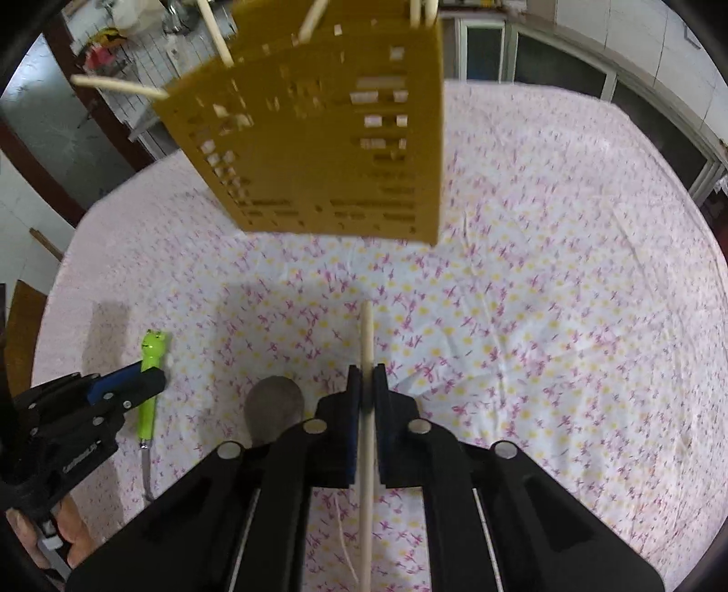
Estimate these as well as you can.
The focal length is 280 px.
[request] What's the camera depth reading for pixel (493, 277)?
[reply] 15.6 cm
[request] how far away is pixel (408, 334) from the camera in this shot
[reply] 15.2 cm
[request] I need to know which of pixel (467, 154) and pixel (421, 158) is farther from the camera.
[reply] pixel (467, 154)
[request] Verify: pixel (284, 328) has smaller depth from the camera than pixel (474, 406).
[reply] no
[request] Find the depth of pixel (417, 178).
[reply] 12.9 cm
[request] Between pixel (408, 334) and pixel (474, 406), what's the distance?
[reply] 5.3 cm
